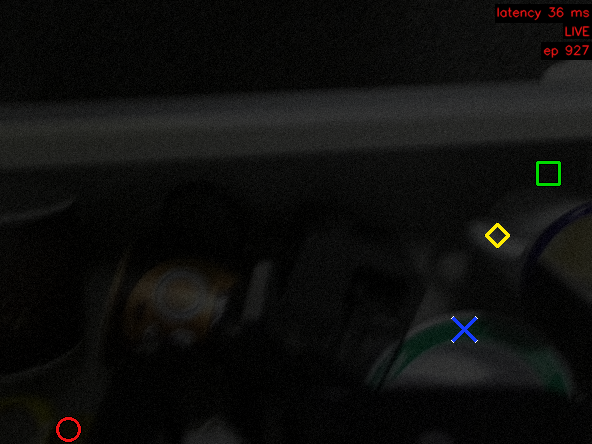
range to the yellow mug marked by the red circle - 34.0 centimeters
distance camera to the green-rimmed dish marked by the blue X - 33.6 centimeters
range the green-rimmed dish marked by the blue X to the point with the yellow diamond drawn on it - 8.7 centimeters
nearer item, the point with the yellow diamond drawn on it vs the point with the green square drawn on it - the point with the yellow diamond drawn on it
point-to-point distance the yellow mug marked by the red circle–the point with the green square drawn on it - 40.2 centimeters
